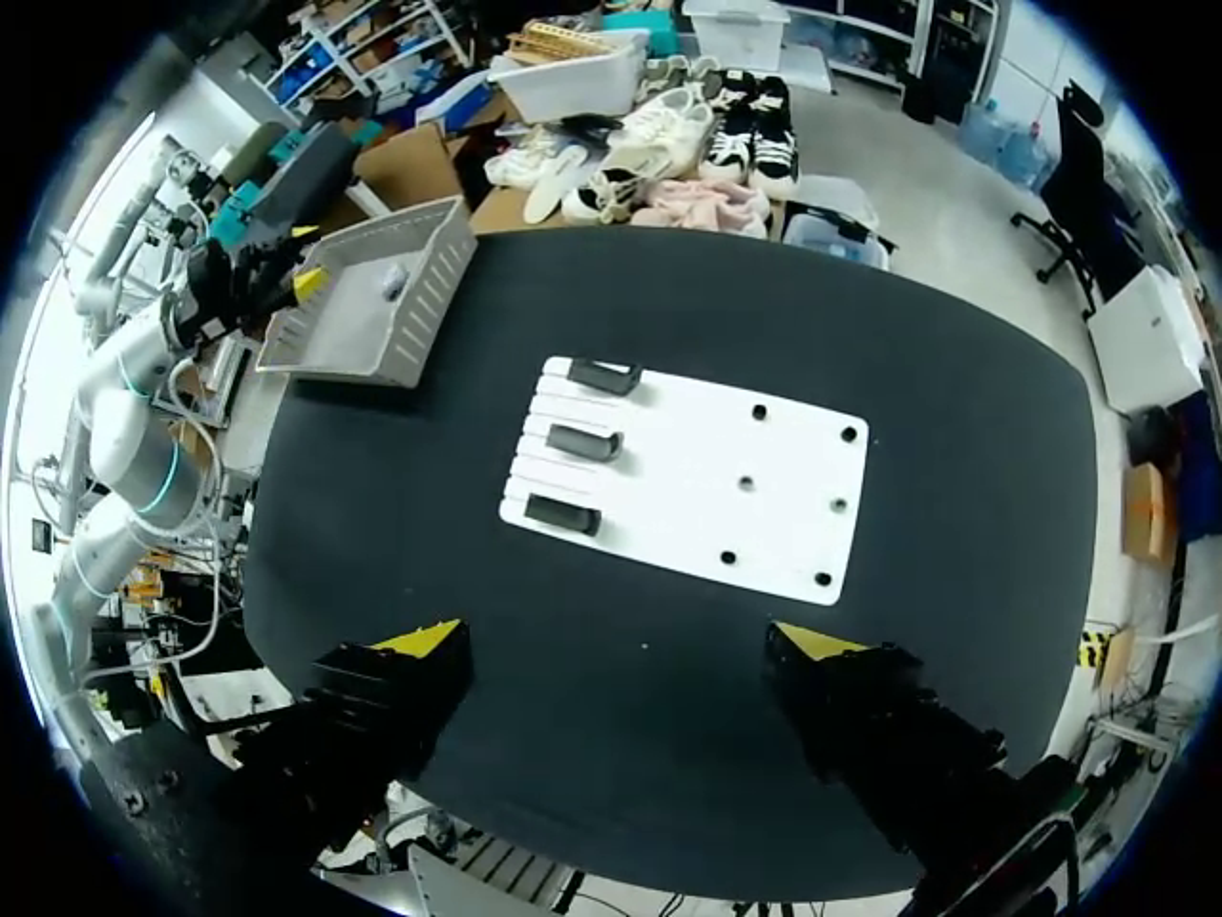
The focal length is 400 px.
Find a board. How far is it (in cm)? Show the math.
Position in the image: (688, 478)
Opposite edges: (665, 568), (712, 383)
Apparent size = sqrt((712 - 665)^2 + (568 - 383)^2) = 191 px
Real size ≈ 16.0 cm
Distance from the camera = focal length * real size / apparent size = 400 * 16.0 / 191 = 33.5 cm
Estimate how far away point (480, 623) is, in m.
0.346
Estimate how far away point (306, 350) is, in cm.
49.4
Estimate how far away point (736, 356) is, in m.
0.340
